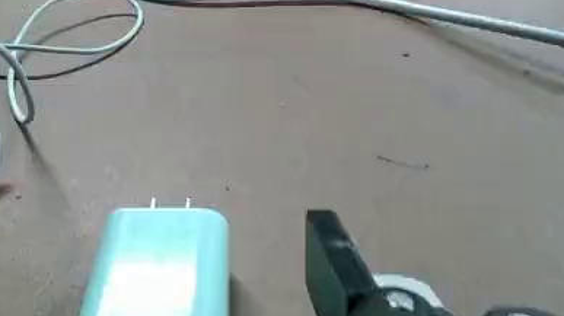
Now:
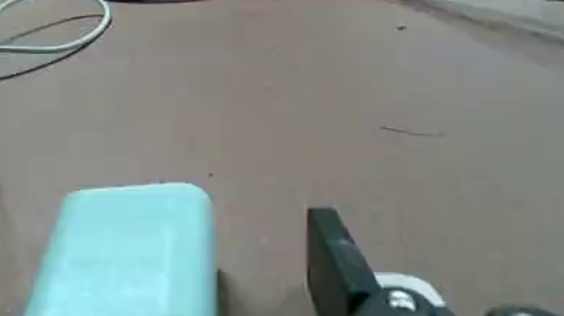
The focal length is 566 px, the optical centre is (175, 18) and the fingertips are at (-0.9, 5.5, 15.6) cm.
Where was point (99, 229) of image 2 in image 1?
[139, 244]
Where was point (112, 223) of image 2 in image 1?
[150, 240]
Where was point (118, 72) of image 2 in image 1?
[152, 78]
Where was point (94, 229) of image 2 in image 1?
[135, 243]
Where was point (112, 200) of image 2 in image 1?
[150, 219]
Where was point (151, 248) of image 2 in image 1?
[180, 264]
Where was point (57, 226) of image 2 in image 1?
[106, 237]
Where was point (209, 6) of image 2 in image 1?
[235, 13]
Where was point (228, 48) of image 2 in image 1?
[250, 62]
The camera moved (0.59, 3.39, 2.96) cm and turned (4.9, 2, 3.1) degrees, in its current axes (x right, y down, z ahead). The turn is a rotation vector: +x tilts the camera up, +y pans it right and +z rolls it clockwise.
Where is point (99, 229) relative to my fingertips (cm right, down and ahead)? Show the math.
Match in image 1: (139, 244)
Lens distortion: small
With the camera's turn undone = (139, 244) rotated by (-4.9, -2, -3.1) degrees = (131, 305)
Parallax in y = 305 - 229 = 76 px
Pixels from centre = 305 - 18 = 287 px
Depth = (focal length * move down - pixels from centre * move ahead) / parallax = (566 * 3.39 - 287 * 2.96) / 76 = (1918.74 - 849.52) / 76 = 1069.22 / 76 = 14.1 cm
Right of the camera = (x - centre x) * depth / focal length = (99 - 175) * 14.1 / 566 = -1.9 cm
Down from the camera = (y - centre y) * depth / focal length = (229 - 18) * 14.1 / 566 = 5.3 cm
Offset = (right, down, depth) - fingertips = (-1.9, 5.3, 14.1) - (-0.9, 5.5, 15.6) = (-1.0, -0.2, -1.5) cm
Between the fingers? yes
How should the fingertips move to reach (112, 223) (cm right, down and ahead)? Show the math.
Match in image 1: (150, 240)
Lens distortion: small
With the camera's turn undone = (150, 240) rotated by (-4.9, -2, -3.1) degrees = (143, 300)
Parallax in y = 300 - 223 = 77 px
Pixels from centre = 300 - 18 = 282 px
Depth = (focal length * move down - pixels from centre * move ahead) / parallax = (566 * 3.39 - 282 * 2.96) / 77 = (1918.74 - 834.72) / 77 = 1084.02 / 77 = 14.1 cm
Right of the camera = (x - centre x) * depth / focal length = (112 - 175) * 14.1 / 566 = -1.6 cm
Down from the camera = (y - centre y) * depth / focal length = (223 - 18) * 14.1 / 566 = 5.1 cm
Offset = (right, down, depth) - fingertips = (-1.6, 5.1, 14.1) - (-0.9, 5.5, 15.6) = (-0.7, -0.4, -1.5) cm
Between the fingers? yes
